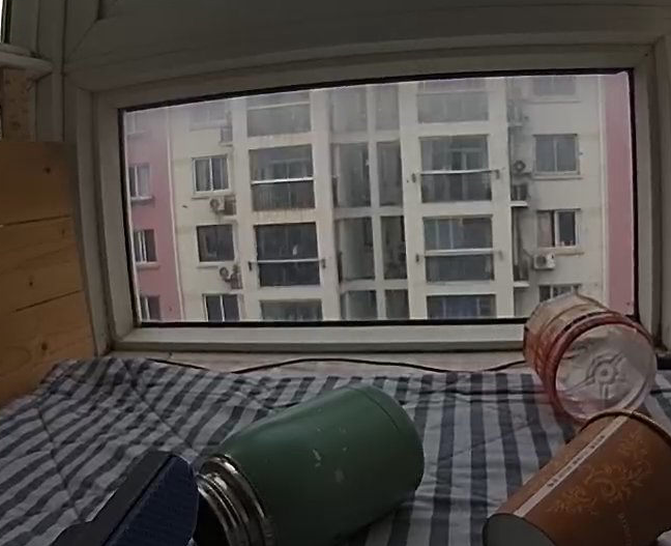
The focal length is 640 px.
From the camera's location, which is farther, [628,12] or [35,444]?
[628,12]

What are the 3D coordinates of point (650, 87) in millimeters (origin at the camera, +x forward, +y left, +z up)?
(599, -330, 201)

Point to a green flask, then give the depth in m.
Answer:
(313, 475), 0.299 m

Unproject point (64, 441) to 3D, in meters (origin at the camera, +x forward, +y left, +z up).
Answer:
(0.478, 0.227, -0.135)

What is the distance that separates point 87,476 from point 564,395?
1.137 ft

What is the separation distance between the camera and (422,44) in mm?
644

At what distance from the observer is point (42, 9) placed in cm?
71.9

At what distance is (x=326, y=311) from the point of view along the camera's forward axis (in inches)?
30.99

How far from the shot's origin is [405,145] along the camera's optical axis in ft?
2.378

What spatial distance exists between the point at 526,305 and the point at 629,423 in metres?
0.455

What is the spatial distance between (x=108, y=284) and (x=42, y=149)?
19.5cm

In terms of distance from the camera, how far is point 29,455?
447mm

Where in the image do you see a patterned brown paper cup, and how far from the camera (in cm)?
(592, 521), 23.2 cm

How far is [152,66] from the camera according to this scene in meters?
0.725

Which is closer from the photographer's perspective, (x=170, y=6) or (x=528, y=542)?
(x=528, y=542)

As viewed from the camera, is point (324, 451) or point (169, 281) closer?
point (324, 451)

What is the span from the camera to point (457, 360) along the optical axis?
65.8cm

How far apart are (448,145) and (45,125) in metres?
0.507

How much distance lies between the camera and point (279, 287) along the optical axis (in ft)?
2.617
